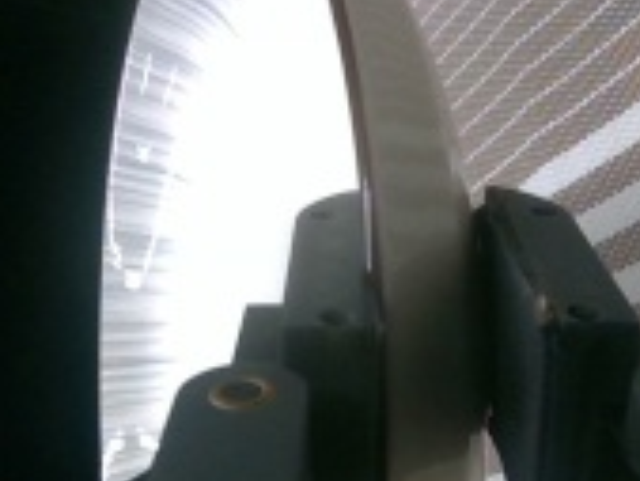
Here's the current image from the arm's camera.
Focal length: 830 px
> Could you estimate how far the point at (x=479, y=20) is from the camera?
32.4cm
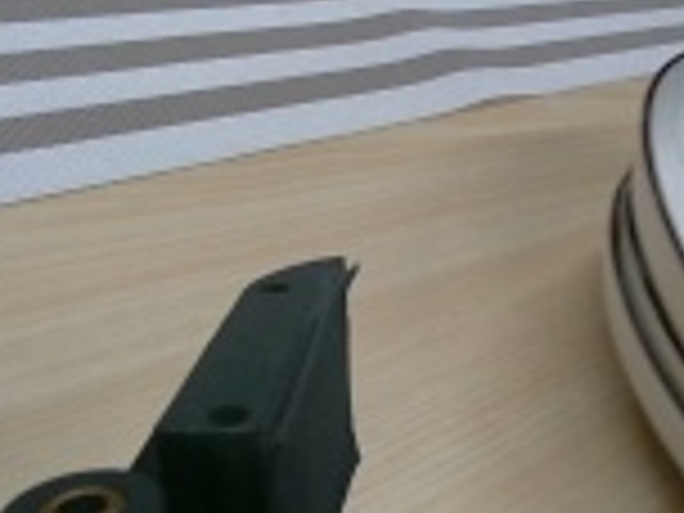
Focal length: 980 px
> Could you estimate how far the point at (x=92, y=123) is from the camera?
25.0cm
